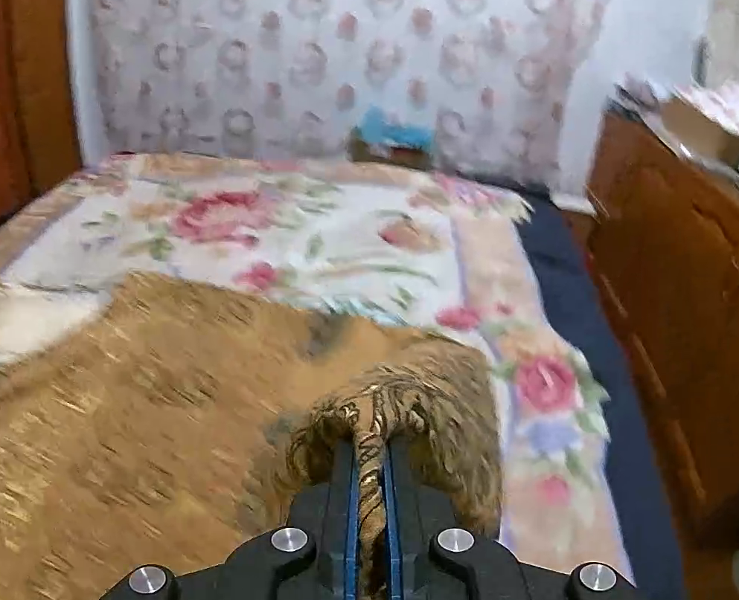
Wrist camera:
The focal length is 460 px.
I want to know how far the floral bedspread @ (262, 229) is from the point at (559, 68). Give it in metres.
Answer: 1.395 metres
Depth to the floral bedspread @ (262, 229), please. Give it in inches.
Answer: 38.5 inches
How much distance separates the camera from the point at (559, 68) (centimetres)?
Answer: 158.1 centimetres
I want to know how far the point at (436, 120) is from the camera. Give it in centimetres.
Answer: 179.2 centimetres
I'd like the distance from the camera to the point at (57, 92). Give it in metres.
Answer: 1.561 metres
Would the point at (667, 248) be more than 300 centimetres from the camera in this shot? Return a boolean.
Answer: False
